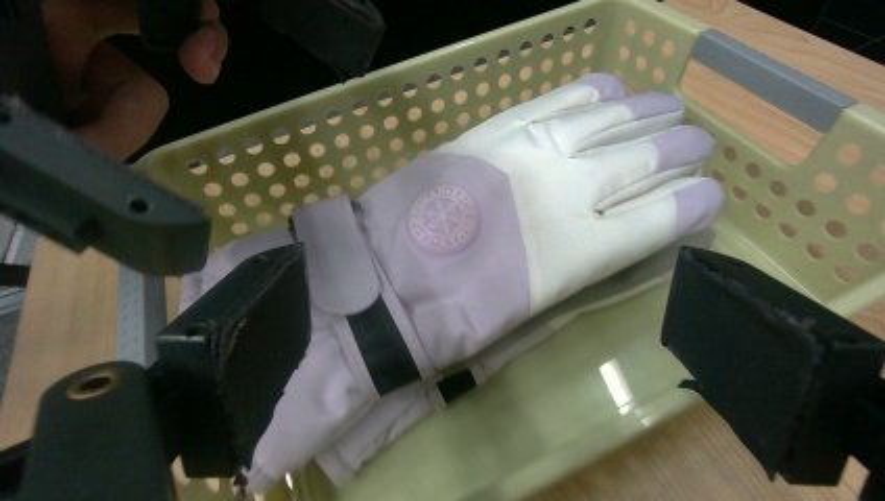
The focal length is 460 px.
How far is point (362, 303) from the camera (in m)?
0.166
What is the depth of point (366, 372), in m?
0.159
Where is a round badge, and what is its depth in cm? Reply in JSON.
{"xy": [439, 222], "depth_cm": 18.4}
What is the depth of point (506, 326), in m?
0.171
